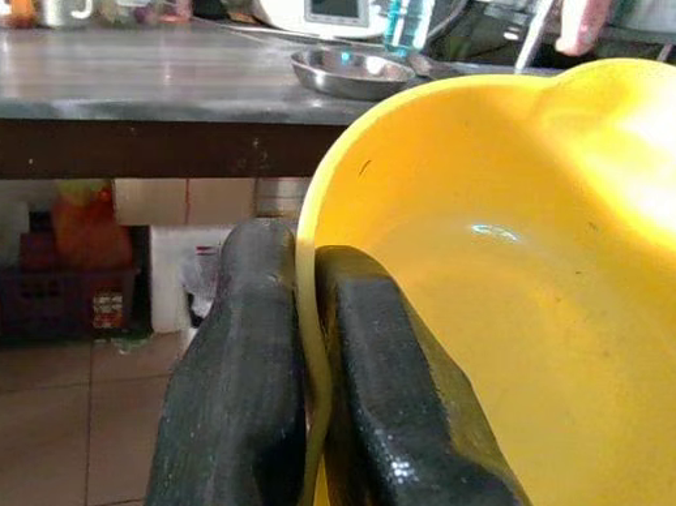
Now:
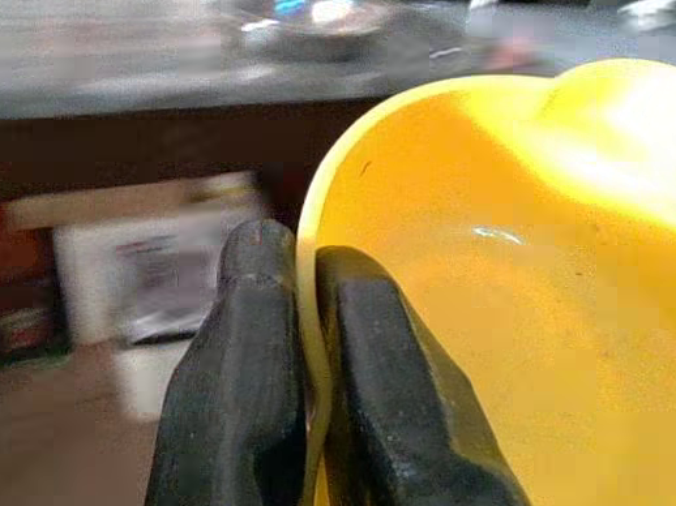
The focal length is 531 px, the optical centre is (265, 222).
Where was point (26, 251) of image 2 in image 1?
[124, 244]
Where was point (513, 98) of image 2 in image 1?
moved
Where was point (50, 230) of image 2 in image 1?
[143, 229]
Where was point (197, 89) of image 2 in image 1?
[268, 111]
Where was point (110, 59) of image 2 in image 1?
[211, 89]
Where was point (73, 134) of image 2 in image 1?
[183, 135]
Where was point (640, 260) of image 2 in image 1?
moved
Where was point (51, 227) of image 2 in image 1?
[144, 227]
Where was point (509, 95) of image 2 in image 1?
moved
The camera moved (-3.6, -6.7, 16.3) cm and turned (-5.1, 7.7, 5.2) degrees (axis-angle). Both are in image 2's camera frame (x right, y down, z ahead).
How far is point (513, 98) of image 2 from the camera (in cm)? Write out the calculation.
In image 1: it moved, so can't triangulate
Depth by eye ≈ 12.3 cm
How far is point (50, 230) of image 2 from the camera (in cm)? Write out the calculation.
In image 1: (143, 229)
Lens distortion: small
Corrected for the turn = (143, 229) rotated by (5.1, -7.7, -5.2) degrees = (64, 196)
Disparity in y = 196 − 230 = -34 px
Pixels from centre = 196 − 222 = -26 px
Depth = (focal length × move down − pixels from centre × move ahead) / disparity = (531 × (-6.7) − (-26) × 16.3) / (-34) = (-3557.7 − (-423.8)) / (-34) = -3133.9 / (-34) = 92.2 cm
